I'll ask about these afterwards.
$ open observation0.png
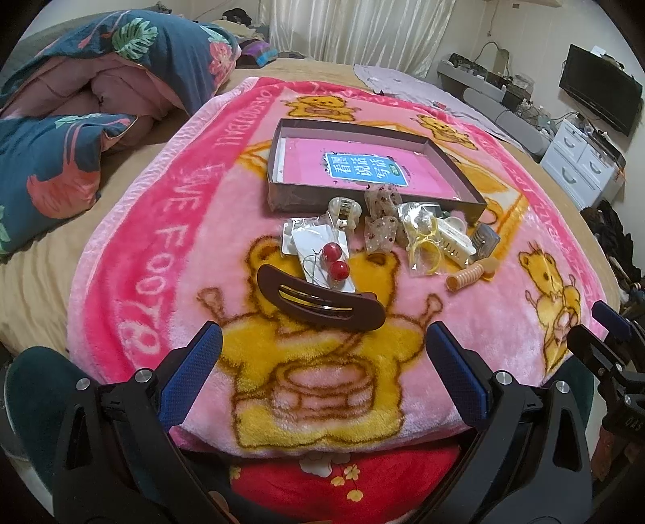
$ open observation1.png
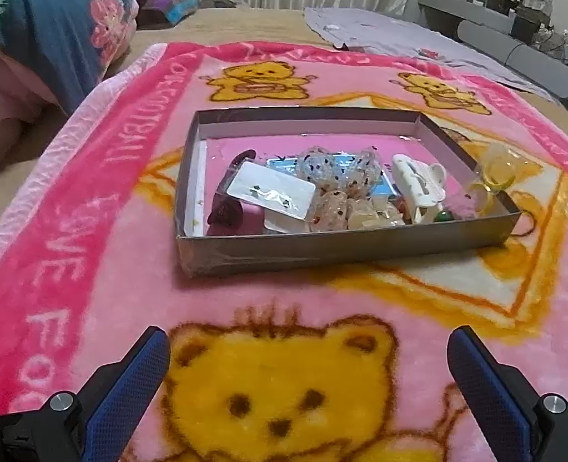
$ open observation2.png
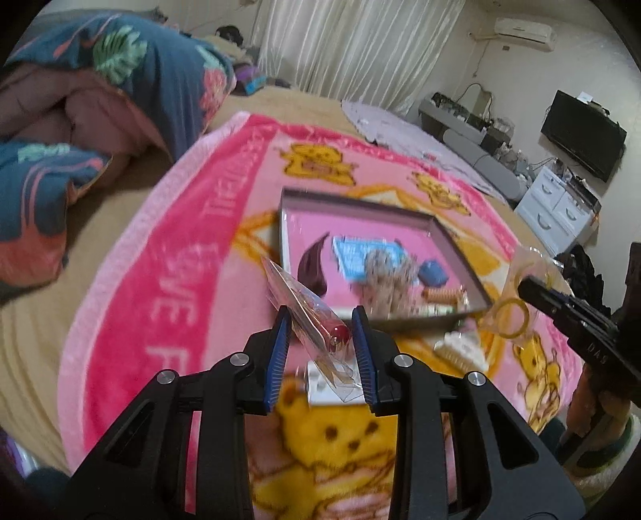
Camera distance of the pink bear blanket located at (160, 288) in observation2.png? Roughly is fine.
23cm
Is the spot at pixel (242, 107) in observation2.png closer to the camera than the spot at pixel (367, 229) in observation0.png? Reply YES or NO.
NO
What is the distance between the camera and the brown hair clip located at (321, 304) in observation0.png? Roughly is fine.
19cm
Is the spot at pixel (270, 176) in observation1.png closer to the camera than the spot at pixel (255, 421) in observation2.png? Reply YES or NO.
NO
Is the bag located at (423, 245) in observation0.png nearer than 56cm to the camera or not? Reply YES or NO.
YES
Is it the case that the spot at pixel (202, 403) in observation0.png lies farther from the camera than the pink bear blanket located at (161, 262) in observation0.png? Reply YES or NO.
NO
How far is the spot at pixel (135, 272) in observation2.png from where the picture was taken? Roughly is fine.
23cm
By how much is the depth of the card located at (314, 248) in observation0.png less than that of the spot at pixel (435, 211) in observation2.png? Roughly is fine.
34cm
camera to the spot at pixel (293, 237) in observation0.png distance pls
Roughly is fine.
22cm
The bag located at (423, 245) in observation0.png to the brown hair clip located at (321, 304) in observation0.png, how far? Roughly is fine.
13cm
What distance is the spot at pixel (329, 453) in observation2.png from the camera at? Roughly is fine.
16cm
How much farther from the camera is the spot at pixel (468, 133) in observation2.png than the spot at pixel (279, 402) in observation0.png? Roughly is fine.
172cm
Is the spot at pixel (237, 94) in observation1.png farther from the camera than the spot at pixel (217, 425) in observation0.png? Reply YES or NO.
YES
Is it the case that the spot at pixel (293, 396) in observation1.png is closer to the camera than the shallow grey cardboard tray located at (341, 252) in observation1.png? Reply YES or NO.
YES
